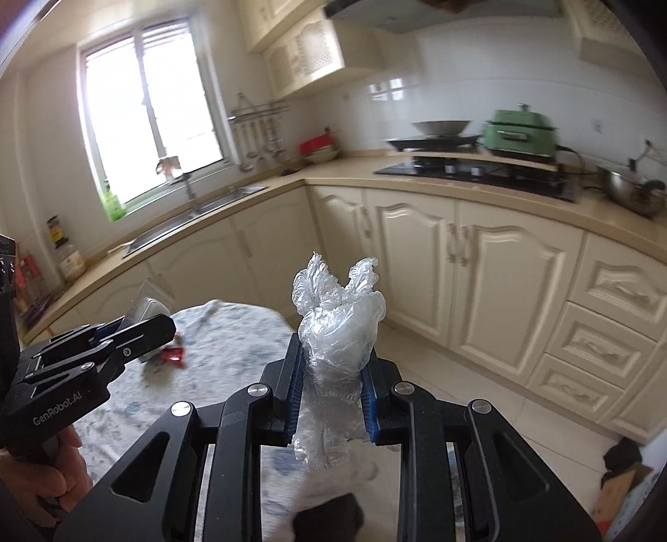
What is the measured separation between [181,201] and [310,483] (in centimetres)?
162.9

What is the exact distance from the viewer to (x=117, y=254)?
1028mm

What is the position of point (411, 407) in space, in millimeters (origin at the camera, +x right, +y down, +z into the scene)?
(26, 41, 68)

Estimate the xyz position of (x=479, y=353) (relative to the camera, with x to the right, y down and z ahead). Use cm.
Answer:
(62.9, 33.2, 89.9)

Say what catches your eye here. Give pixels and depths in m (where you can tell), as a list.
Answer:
- cup (150, 311)
- plastic film (338, 334)
- beige counter (458, 187): 0.671 m
- red wrapper (173, 355): 0.417 m
- table (234, 355): 0.414 m

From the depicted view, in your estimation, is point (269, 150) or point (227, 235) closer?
point (227, 235)

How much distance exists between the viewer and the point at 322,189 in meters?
1.20

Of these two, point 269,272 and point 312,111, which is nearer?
point 269,272

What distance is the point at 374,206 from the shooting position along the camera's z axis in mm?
998

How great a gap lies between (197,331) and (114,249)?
118.0cm

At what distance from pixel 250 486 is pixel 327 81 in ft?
5.62

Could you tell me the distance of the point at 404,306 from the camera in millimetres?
1165

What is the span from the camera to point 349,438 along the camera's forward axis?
0.10 metres

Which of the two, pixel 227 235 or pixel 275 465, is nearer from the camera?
pixel 275 465

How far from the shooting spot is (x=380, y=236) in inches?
41.98

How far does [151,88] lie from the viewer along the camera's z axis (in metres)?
1.10

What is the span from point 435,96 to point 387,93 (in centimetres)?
31.8

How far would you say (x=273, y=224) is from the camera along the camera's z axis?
48.85 inches
